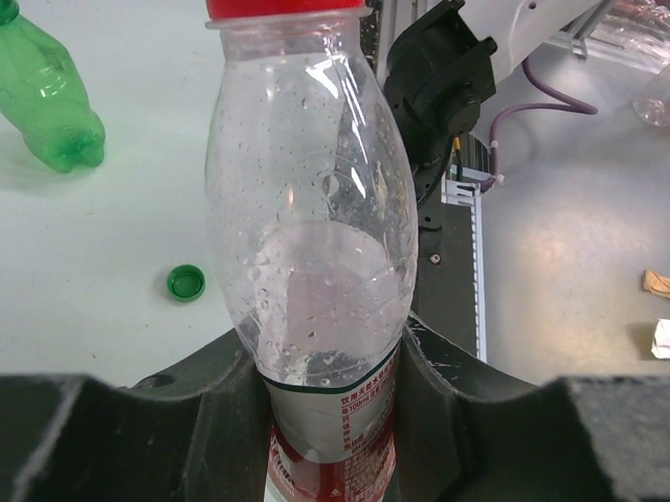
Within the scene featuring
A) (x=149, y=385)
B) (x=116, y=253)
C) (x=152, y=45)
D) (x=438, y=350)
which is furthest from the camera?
(x=152, y=45)

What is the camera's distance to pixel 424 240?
41.0 cm

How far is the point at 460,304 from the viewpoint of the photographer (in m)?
0.390

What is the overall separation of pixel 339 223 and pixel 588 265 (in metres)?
0.449

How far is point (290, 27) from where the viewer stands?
0.250 feet

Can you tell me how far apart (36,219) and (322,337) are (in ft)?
1.196

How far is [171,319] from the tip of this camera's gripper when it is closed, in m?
0.235

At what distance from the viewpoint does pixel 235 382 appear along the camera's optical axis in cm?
7.5

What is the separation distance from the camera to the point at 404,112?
38.6cm

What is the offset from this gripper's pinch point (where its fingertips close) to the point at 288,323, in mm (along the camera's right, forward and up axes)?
(-9, -58, 2)

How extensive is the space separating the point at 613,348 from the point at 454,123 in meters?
0.280

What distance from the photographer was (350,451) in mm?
110

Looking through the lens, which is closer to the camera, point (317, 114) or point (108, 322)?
point (317, 114)

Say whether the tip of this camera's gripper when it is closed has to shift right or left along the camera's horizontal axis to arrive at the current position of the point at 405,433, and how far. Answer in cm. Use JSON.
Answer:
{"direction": "right", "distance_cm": 1.7}

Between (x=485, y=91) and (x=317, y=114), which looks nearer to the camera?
(x=317, y=114)

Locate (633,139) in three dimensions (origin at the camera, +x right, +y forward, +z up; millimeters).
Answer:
(399, 547, 155)

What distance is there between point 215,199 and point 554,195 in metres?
0.478

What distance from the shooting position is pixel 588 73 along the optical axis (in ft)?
1.926

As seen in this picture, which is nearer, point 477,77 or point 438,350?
point 438,350

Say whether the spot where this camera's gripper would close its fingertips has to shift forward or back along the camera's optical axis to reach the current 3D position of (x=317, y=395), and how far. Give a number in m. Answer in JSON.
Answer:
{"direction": "back", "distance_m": 0.053}

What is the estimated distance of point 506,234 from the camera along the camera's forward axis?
439mm

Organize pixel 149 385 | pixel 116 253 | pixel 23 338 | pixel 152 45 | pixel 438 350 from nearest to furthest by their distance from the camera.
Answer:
pixel 149 385, pixel 438 350, pixel 23 338, pixel 116 253, pixel 152 45

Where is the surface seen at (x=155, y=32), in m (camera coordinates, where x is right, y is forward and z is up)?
(-0.207, 0.457, 0.250)

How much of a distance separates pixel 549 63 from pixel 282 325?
647mm

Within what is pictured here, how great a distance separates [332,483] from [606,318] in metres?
0.414

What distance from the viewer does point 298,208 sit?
0.087 m

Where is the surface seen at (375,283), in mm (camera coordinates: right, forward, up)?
(8, 95, -7)
